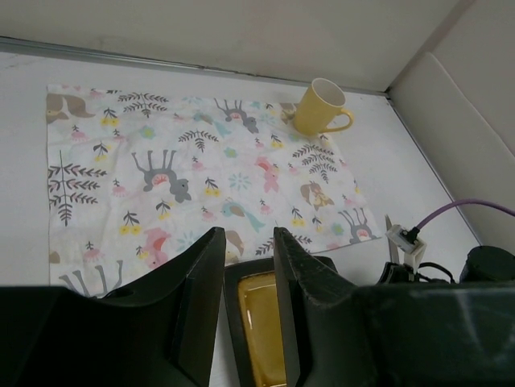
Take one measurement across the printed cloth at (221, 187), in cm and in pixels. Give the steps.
Real size ~ 54.5 cm
Edge pixels: (48, 191), (356, 184)
Apparent size = sqrt((356 - 48)**2 + (191 - 184)**2) = 308 px
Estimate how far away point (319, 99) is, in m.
0.597
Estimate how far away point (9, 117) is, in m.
0.444
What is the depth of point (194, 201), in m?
0.491
